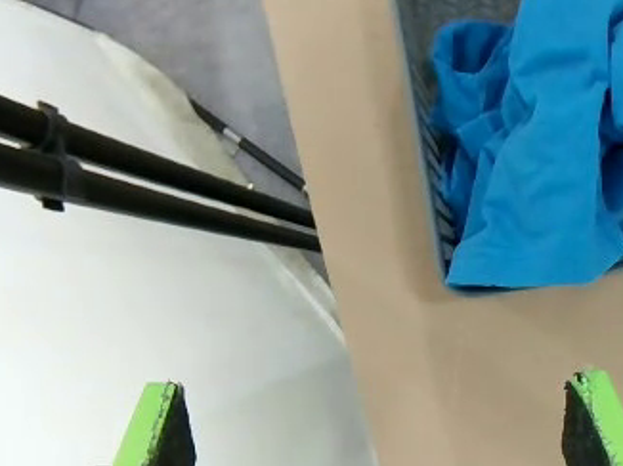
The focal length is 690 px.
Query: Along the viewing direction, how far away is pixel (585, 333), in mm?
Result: 551 mm.
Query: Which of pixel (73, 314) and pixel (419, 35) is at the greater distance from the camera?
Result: Pixel (73, 314).
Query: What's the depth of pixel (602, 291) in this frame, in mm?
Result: 550 mm.
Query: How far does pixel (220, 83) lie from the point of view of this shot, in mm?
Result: 1628 mm.
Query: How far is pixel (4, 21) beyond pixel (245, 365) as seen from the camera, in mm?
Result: 284 mm.
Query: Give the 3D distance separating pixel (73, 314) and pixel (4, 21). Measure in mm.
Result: 821 mm.
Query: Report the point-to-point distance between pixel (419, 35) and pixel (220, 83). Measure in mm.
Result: 1086 mm.
